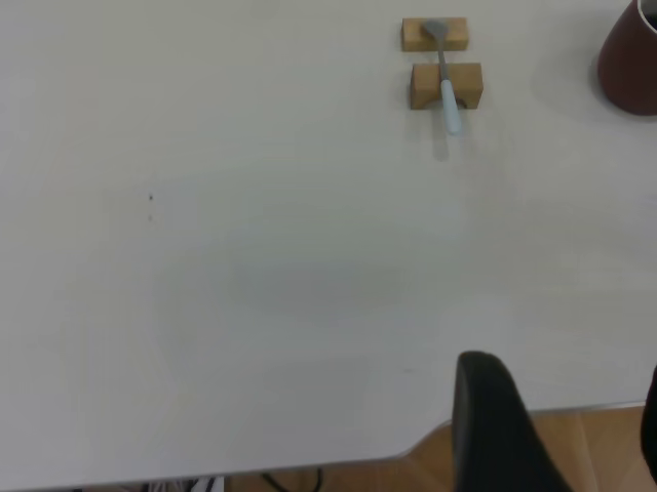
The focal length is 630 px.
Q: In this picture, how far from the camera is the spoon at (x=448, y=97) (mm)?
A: 547mm.
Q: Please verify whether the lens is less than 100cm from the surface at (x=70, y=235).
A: Yes.
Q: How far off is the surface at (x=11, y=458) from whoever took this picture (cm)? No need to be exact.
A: 46cm.
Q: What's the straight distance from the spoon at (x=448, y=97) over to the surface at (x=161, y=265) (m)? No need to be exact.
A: 0.28m.
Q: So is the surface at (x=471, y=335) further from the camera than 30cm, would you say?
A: Yes.
